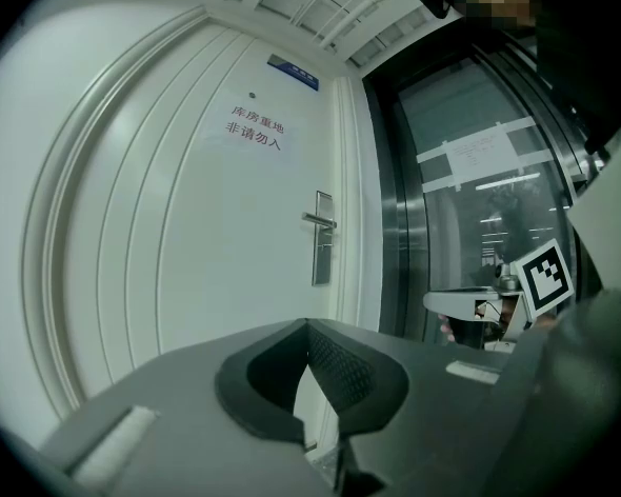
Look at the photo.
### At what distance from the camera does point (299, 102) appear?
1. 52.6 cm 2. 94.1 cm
1. 52.6 cm

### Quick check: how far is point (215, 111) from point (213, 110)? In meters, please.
0.008 m

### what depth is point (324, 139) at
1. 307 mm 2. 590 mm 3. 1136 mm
2. 590 mm

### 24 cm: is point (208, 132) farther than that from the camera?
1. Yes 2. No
1. Yes

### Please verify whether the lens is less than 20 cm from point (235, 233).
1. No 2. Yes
1. No

